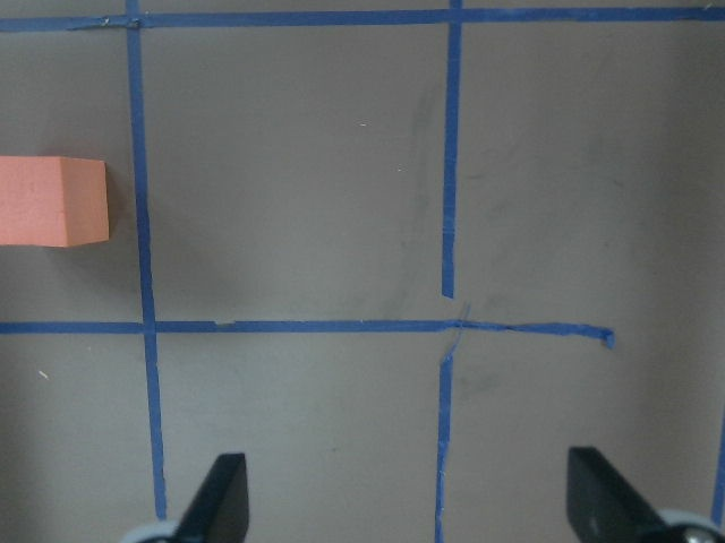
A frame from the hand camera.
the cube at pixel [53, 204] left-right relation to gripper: left
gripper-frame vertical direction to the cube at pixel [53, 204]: up
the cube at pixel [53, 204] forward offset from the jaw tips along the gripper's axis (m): 0.208
